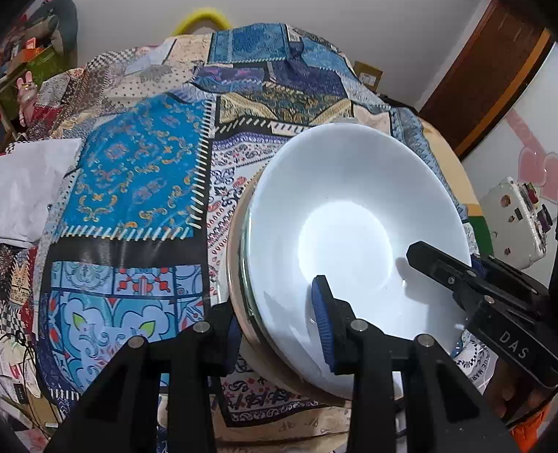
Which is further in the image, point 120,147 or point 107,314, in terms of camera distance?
point 120,147

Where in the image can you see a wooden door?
[493,63]

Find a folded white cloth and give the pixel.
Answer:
[24,183]

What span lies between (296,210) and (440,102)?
96.14 inches

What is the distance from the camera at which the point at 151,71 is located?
0.398m

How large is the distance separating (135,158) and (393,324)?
0.316 meters

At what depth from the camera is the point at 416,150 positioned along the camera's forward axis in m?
0.381

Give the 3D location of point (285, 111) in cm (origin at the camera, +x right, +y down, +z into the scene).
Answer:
(1.0, -18.0, 32.0)

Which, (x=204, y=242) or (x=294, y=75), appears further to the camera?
(x=294, y=75)

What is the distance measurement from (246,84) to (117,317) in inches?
17.11

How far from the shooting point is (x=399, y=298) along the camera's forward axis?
13.4 cm

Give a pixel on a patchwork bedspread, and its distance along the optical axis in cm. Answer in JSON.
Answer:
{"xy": [134, 172], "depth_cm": 22.6}

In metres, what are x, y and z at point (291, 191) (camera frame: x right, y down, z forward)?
(0.007, -0.018, 0.118)

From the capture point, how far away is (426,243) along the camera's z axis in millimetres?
125

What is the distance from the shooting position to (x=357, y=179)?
0.142m

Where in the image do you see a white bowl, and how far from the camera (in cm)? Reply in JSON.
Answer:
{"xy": [354, 224], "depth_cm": 14.7}

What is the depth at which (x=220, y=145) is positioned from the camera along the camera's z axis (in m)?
0.278

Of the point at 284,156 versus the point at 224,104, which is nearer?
the point at 284,156

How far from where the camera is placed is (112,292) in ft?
0.531

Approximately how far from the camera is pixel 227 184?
9.65 inches

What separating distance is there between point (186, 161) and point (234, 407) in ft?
0.869
